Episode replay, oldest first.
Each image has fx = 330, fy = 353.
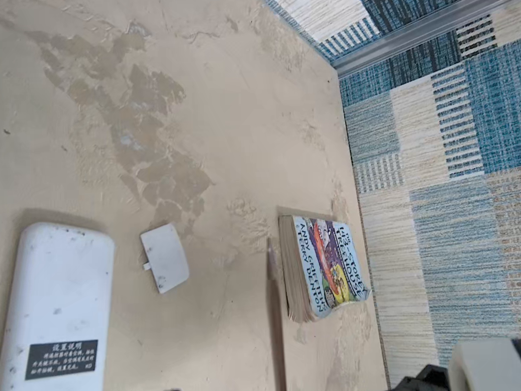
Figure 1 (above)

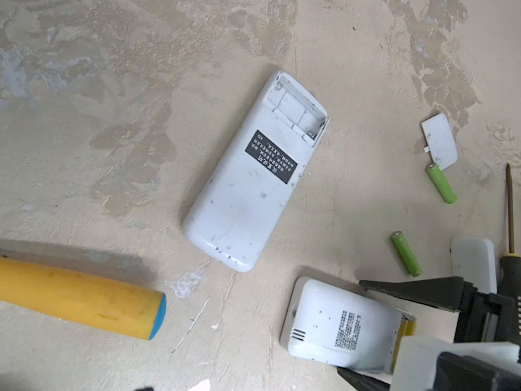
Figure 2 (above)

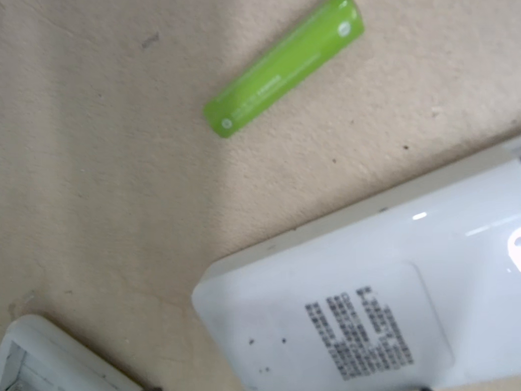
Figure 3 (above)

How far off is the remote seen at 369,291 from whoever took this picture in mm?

around 84 millimetres

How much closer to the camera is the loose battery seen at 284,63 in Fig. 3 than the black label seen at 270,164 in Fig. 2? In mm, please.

152 millimetres

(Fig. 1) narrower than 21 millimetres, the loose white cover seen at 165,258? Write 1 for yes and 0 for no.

0

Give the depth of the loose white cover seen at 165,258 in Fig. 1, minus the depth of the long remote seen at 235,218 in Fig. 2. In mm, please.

63 millimetres

